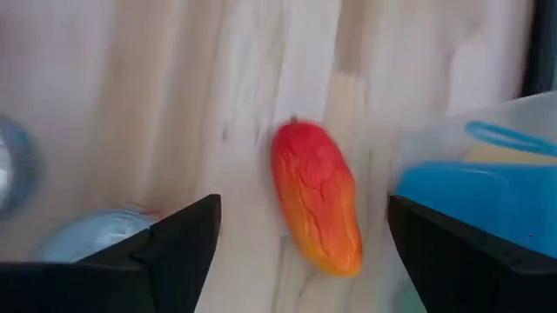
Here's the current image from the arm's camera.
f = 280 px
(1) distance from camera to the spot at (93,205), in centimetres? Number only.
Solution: 19.9
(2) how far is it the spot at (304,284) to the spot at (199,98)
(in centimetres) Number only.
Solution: 17.8
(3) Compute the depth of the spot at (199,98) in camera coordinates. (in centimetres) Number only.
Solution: 21.9
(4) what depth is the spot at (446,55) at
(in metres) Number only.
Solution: 0.286
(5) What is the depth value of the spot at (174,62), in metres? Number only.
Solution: 0.213
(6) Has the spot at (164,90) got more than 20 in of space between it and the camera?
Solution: no
